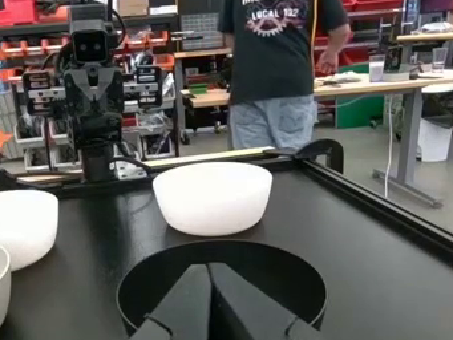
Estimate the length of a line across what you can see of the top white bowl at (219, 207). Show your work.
Physical span ~ 14.2 cm
Edge pixels: (157, 199), (267, 199)
Span in pixels = 267 - 157 = 110 px
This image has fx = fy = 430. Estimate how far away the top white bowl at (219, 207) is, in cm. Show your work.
Distance = focal length * physical span / span in pixels = 430 * 14.2 / 110 = 55.5 cm
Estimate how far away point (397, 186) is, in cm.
288.8
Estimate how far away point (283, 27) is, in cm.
147.5
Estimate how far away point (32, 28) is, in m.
2.133
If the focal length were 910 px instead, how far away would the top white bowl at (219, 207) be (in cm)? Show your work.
Distance = focal length * physical span / span in pixels = 910 * 14.2 / 110 = 117.5 cm
